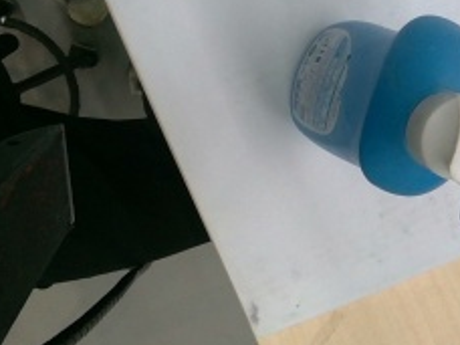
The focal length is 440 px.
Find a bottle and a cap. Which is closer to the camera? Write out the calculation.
Bottle: at (364, 93), depth ≈ 21.2 cm
Cap: at (442, 132), depth ≈ 16.6 cm
Compare the depths: 16.6 < 21.2
Closer to the camera: cap
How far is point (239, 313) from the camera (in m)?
1.11
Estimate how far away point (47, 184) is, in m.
0.09
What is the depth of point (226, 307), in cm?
110.2
